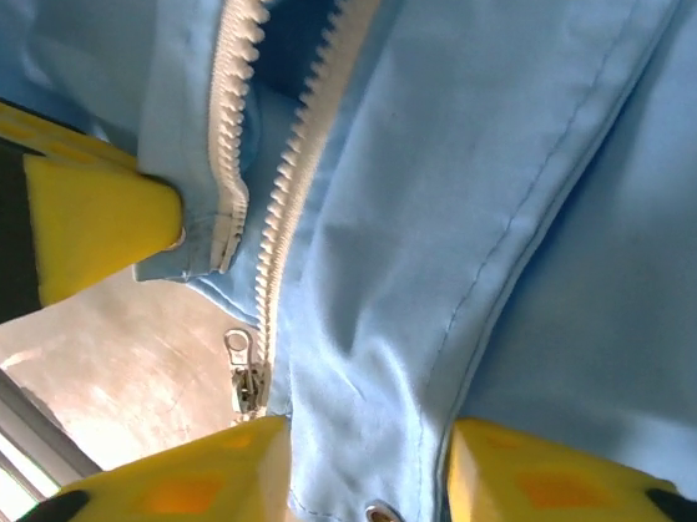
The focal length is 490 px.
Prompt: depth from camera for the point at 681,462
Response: ~9.9 centimeters

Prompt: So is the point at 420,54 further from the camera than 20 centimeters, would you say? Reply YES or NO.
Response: NO

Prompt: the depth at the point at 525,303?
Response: ~10.3 centimeters

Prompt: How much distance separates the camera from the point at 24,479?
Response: ~22.5 centimeters

